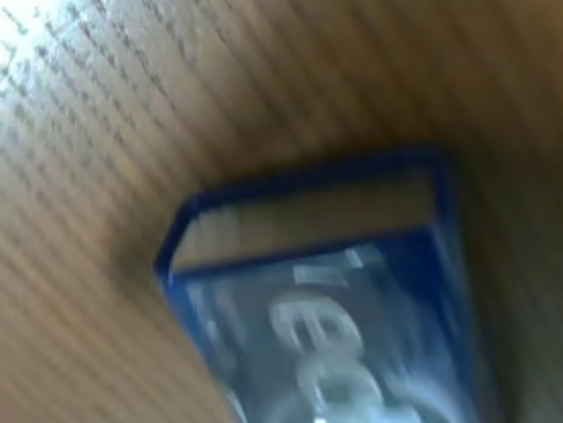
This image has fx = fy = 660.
Input: what's the real distance the surface at (x=137, y=7) to the surface at (x=303, y=198)
Output: 3.5 cm
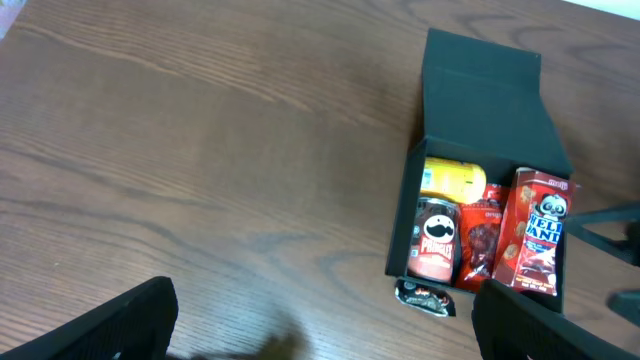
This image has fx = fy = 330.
Input: what's the real distance the surface at (x=98, y=291) to the surface at (x=104, y=150)
Output: 20.3 cm
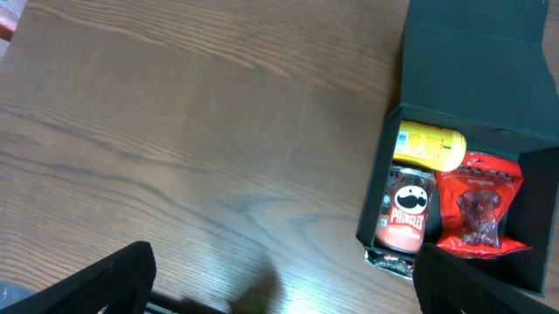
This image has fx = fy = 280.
Input: what's the real distance the surface at (x=203, y=52) to the surface at (x=271, y=85)
Output: 12.9 cm
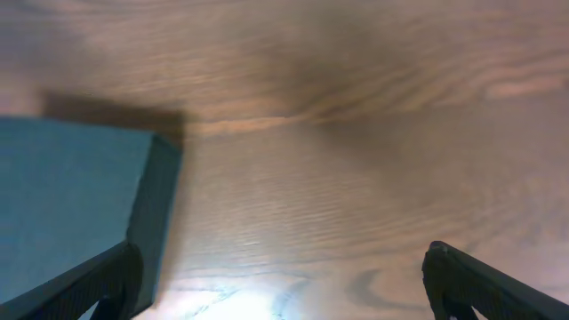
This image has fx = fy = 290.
Input: what's the real distance the surface at (x=109, y=204) to the surface at (x=389, y=110)
Output: 32.4 cm
